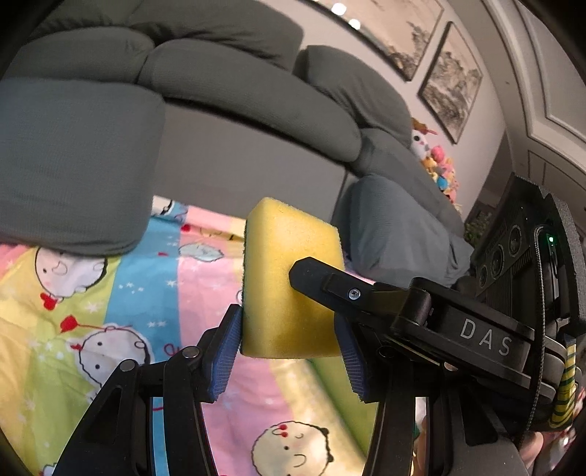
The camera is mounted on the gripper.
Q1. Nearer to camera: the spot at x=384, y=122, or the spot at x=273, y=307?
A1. spot at x=273, y=307

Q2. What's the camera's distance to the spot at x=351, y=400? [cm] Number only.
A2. 25.6

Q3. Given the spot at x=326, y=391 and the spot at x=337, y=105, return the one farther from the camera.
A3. spot at x=337, y=105

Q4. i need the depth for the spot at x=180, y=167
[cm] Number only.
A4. 49.8

